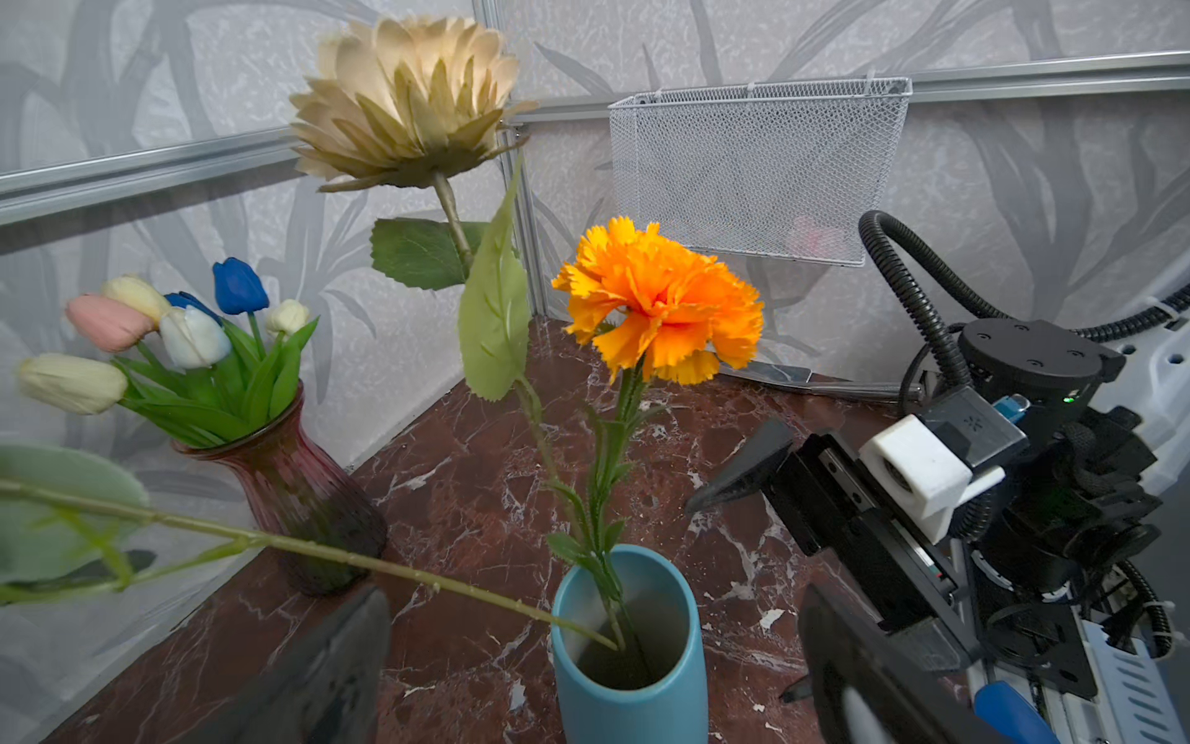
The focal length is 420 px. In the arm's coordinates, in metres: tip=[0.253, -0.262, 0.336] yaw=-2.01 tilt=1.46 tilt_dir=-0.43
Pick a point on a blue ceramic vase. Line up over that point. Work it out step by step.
Blue ceramic vase: pixel (659, 714)
Going straight down, the gripper lands: below the picture
Error right in the picture ≈ 0.018 m
Error up in the picture ≈ 0.024 m
Picture right, in the arm's axes = (cos(yaw), sin(yaw)) = (cos(-2.01), sin(-2.01)) = (-0.425, -0.905)
Picture up, in the arm's axes = (-sin(yaw), cos(yaw)) = (0.905, -0.425)
Move = error right × picture right + error up × picture up = 0.018 × (-0.425, -0.905) + 0.024 × (0.905, -0.425) = (0.014, -0.026) m
Goal = tip + move = (0.253, -0.262) + (0.014, -0.026) = (0.267, -0.288) m
Length of the move = √(0.014² + (-0.026)²) = 0.030 m
Lined up to begin with (within 0.02 m)? 0.030 ≥ 0.02, so no
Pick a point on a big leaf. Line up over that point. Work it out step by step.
Big leaf: pixel (493, 303)
Going straight down, the gripper lands: below the picture
Error right in the picture ≈ -0.035 m
Error up in the picture ≈ 0.104 m
Picture right, in the arm's axes = (cos(yaw), sin(yaw)) = (cos(-2.01), sin(-2.01)) = (-0.425, -0.905)
Picture up, in the arm's axes = (-sin(yaw), cos(yaw)) = (0.905, -0.425)
Move = error right × picture right + error up × picture up = -0.035 × (-0.425, -0.905) + 0.104 × (0.905, -0.425) = (0.109, -0.013) m
Goal = tip + move = (0.253, -0.262) + (0.109, -0.013) = (0.362, -0.275) m
Length of the move = √(0.109² + (-0.013)²) = 0.110 m
Lined up to begin with (within 0.02 m)? 0.110 ≥ 0.02, so no
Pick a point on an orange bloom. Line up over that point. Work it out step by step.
Orange bloom: pixel (688, 305)
Going straight down, the gripper lands: below the picture
Error right in the picture ≈ 0.037 m
Error up in the picture ≈ 0.077 m
Picture right, in the arm's axes = (cos(yaw), sin(yaw)) = (cos(-2.01), sin(-2.01)) = (-0.425, -0.905)
Picture up, in the arm's axes = (-sin(yaw), cos(yaw)) = (0.905, -0.425)
Move = error right × picture right + error up × picture up = 0.037 × (-0.425, -0.905) + 0.077 × (0.905, -0.425) = (0.054, -0.066) m
Goal = tip + move = (0.253, -0.262) + (0.054, -0.066) = (0.307, -0.328) m
Length of the move = √(0.054² + (-0.066)²) = 0.085 m
Lined up to begin with (within 0.02 m)? 0.085 ≥ 0.02, so no
